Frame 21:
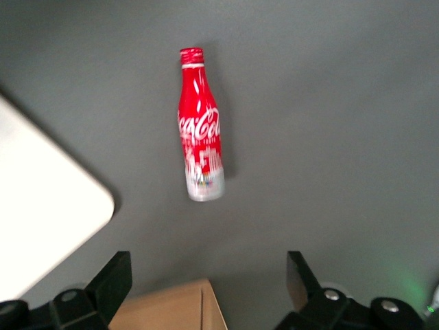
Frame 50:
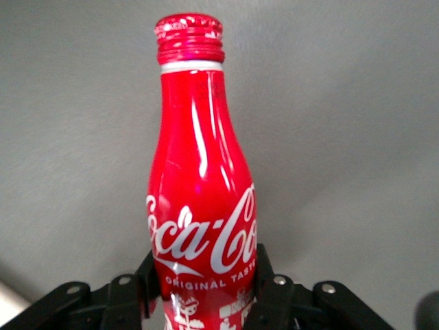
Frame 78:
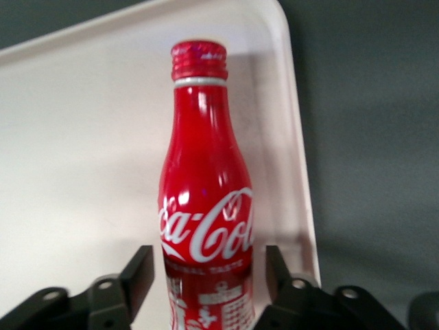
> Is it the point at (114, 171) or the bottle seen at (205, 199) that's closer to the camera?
bottle seen at (205, 199)
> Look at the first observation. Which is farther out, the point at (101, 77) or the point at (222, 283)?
point at (222, 283)
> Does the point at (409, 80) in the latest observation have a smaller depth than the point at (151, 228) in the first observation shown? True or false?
True
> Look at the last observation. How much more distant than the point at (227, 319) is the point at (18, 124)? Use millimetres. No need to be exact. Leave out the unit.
82
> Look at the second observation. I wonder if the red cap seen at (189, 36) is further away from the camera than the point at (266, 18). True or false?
False
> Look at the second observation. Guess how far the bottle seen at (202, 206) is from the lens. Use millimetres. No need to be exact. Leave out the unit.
104
